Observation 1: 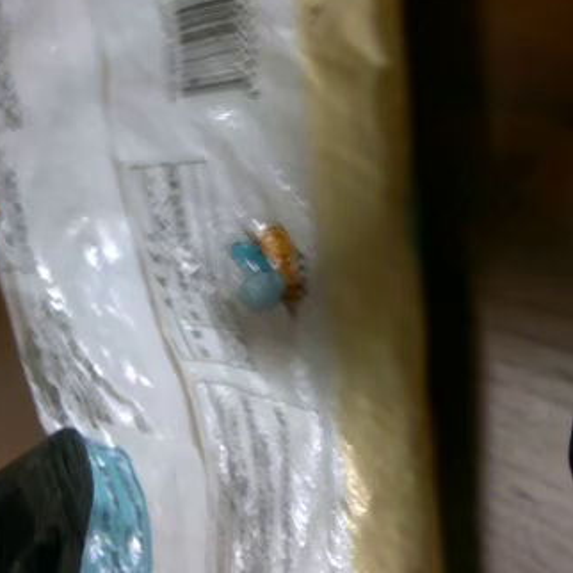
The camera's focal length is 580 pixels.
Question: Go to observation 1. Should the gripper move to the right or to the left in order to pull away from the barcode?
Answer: Right

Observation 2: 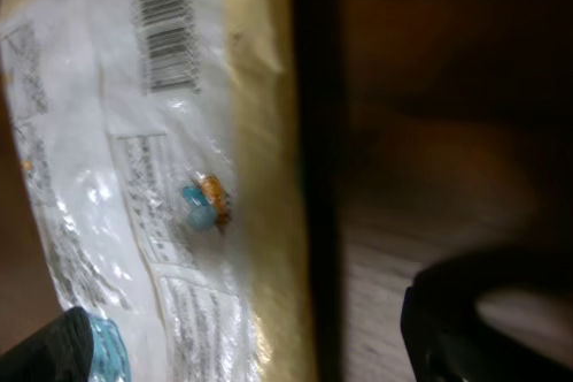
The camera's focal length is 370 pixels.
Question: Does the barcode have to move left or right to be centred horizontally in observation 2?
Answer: Right

